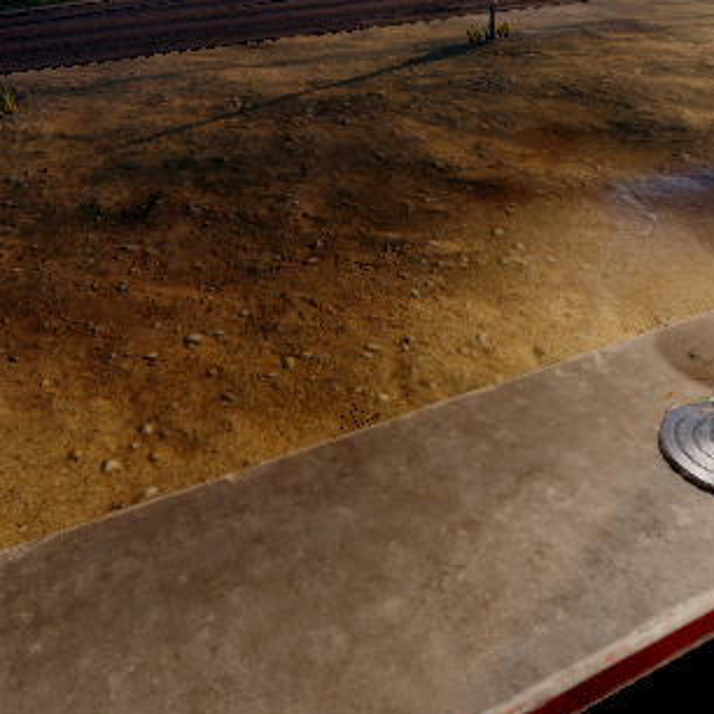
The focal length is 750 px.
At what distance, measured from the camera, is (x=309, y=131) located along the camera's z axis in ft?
25.7

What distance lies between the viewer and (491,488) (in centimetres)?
338

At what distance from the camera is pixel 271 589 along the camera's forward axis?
119 inches

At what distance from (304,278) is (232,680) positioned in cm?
312

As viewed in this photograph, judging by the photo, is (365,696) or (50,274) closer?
(365,696)

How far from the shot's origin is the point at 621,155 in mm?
7202

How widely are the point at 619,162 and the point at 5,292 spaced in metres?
5.54

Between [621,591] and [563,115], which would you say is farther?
[563,115]

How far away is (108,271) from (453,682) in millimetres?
4001

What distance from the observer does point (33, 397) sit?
14.2ft

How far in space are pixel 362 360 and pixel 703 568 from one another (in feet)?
7.08

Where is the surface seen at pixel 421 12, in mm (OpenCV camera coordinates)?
(1273, -6771, 13662)

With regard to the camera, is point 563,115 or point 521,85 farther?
point 521,85

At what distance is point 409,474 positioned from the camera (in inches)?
137

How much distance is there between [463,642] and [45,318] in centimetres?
358

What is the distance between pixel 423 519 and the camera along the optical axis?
326 cm

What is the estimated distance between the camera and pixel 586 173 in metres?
6.79

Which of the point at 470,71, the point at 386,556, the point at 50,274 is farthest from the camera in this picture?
the point at 470,71

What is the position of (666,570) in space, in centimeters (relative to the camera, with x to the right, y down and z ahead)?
(117, 77, 298)

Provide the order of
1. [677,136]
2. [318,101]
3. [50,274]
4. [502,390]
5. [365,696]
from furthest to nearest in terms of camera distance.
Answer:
[318,101], [677,136], [50,274], [502,390], [365,696]

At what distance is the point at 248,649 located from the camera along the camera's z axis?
2.81 m

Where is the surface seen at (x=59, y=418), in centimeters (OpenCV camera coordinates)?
(-159, 29, 417)

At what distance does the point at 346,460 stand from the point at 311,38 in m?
10.6
